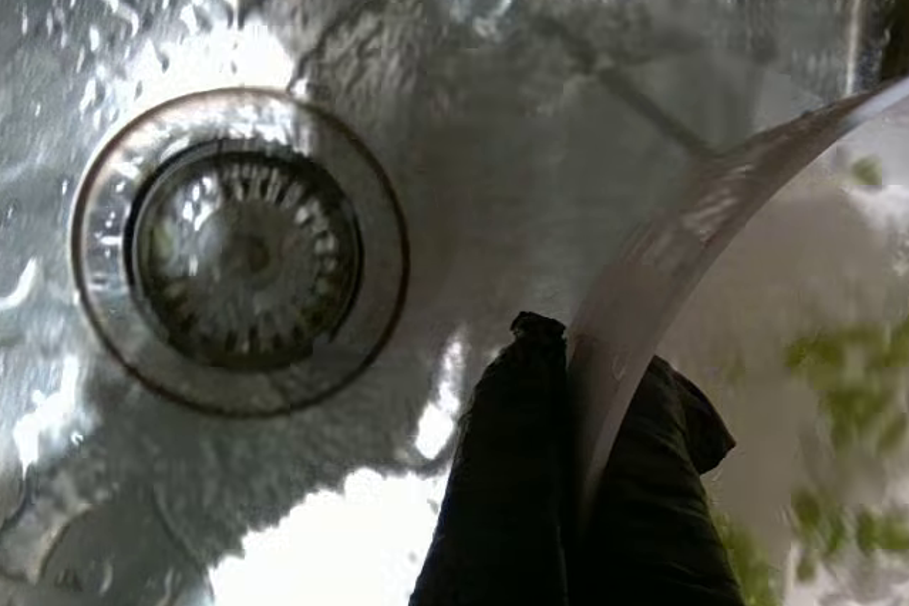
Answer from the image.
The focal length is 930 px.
Operator: I'm wondering whether the round drain located at (241, 258) is less wide than 0.3m. True or false?
Robot: True
Operator: Could you estimate how far the round drain located at (241, 258) is from the camera (m)? No need to be exact.
Robot: 0.33m
